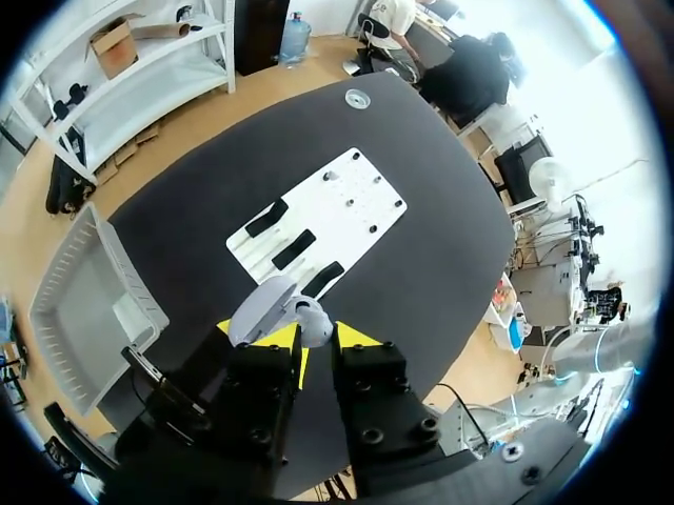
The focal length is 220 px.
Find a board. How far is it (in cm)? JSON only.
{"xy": [337, 210], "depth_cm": 37.0}
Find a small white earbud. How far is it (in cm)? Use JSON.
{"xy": [314, 312], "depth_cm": 11.4}
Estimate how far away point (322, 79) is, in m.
1.389
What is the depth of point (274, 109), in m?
0.388
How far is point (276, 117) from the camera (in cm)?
38.6
